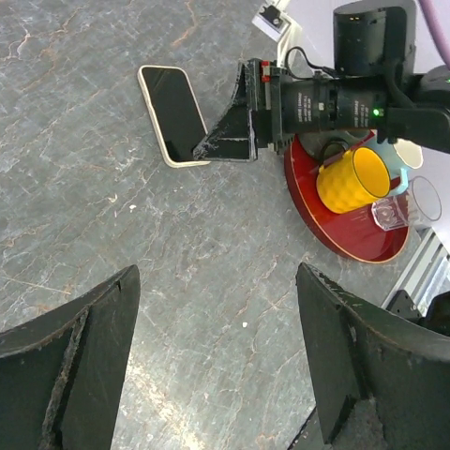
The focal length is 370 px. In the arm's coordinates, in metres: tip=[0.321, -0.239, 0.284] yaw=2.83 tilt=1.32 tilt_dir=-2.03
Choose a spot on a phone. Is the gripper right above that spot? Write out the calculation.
Phone: at (173, 115)
Where the gripper would land: (86, 337)
Error right in the image ≈ 0.073 m
Error up in the image ≈ 0.298 m
Image right, in the arm's axes = (cos(yaw), sin(yaw)) = (cos(2.83), sin(2.83)) = (-0.952, 0.307)
Image up, in the arm's axes = (-sin(yaw), cos(yaw)) = (-0.307, -0.952)
Move = error right · image right + error up · image up = 0.073 · (-0.952, 0.307) + 0.298 · (-0.307, -0.952) = (-0.161, -0.261) m
Goal = tip + move = (0.321, -0.239) + (-0.161, -0.261) = (0.160, -0.500) m
Length of the move = √((-0.161)² + (-0.261)²) = 0.307 m
Lined up (within 0.02 m)? 0.307 ≥ 0.02, so no
